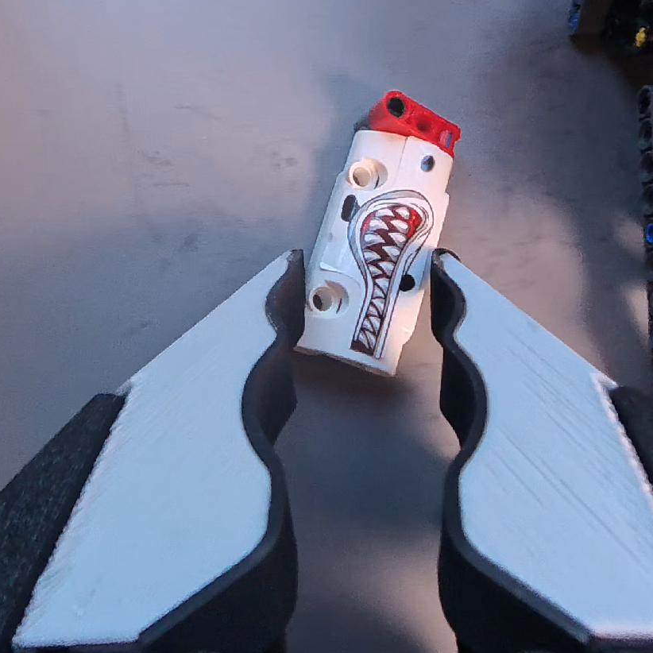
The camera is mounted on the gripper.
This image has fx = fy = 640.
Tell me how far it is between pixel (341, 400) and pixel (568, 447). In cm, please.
7.3
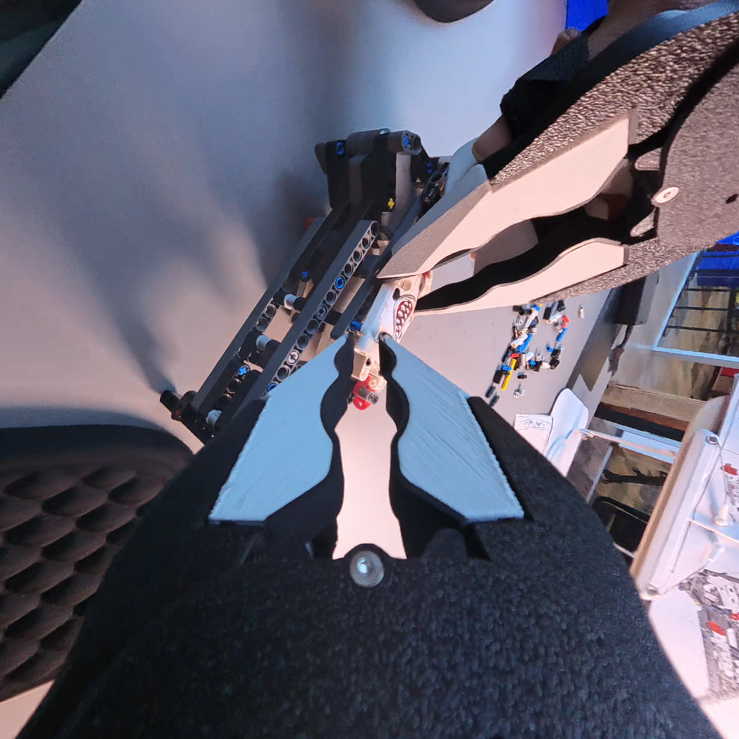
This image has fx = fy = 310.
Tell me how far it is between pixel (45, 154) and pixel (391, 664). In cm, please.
20.1
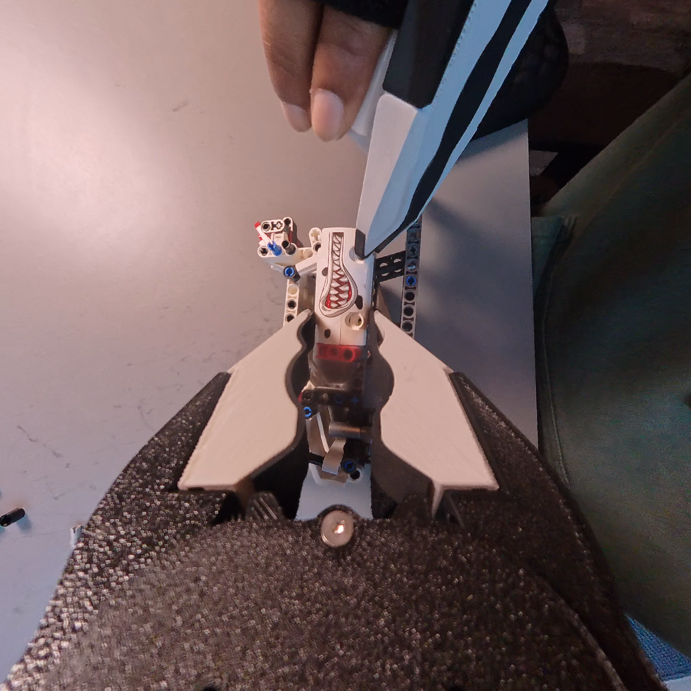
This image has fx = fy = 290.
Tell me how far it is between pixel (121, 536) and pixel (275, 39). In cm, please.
13.0
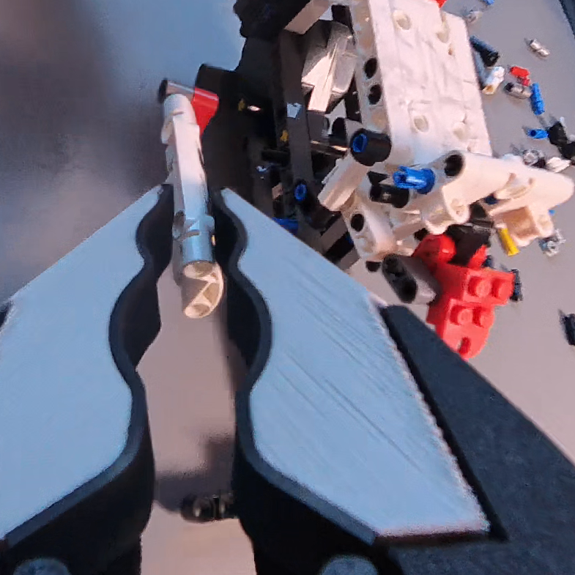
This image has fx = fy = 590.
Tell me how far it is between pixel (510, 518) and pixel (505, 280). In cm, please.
9.2
